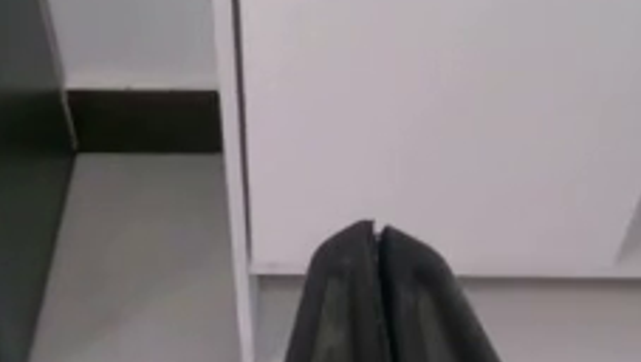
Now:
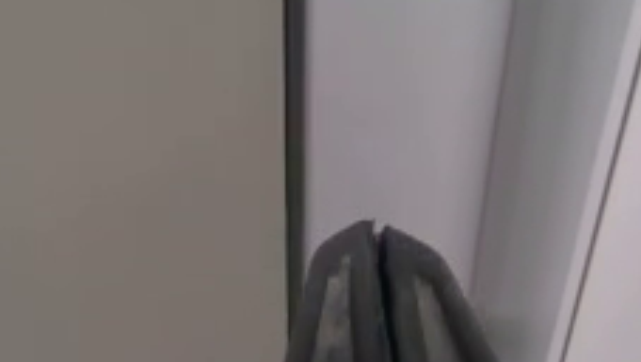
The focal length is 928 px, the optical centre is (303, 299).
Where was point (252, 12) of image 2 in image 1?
out of view
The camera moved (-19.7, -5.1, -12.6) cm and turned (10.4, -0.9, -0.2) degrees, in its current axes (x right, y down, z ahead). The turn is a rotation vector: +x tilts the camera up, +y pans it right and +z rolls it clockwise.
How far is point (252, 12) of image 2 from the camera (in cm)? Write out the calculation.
Same point in image 1: out of view, so can't triangulate
Depth by eye ≈ 46.3 cm
